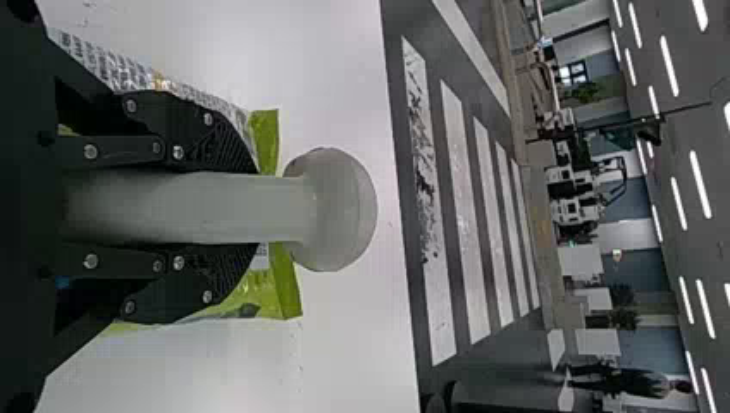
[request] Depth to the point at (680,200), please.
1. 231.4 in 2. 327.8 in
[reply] 2
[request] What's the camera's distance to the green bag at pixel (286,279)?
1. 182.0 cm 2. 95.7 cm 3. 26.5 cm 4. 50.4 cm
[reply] 3
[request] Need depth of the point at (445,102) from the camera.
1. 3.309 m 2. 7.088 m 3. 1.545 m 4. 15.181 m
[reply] 1
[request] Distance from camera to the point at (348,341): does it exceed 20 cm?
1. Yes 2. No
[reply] 1
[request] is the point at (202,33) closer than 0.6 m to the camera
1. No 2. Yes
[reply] 2
